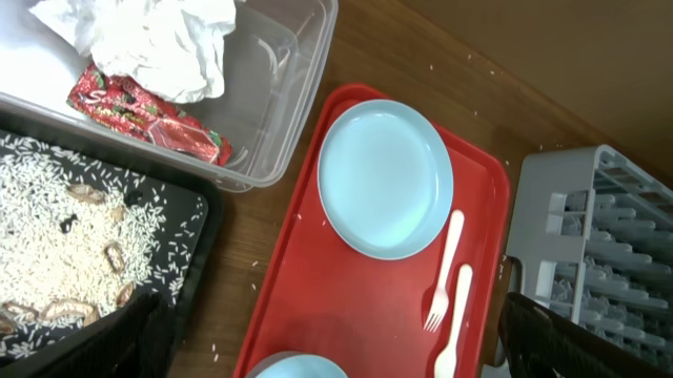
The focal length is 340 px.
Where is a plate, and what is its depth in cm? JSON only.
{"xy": [384, 162], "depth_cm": 41.0}
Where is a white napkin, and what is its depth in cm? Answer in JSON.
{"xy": [153, 40], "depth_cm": 28.1}
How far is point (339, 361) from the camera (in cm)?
36.9
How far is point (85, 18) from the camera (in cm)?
27.5
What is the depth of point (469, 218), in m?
0.460
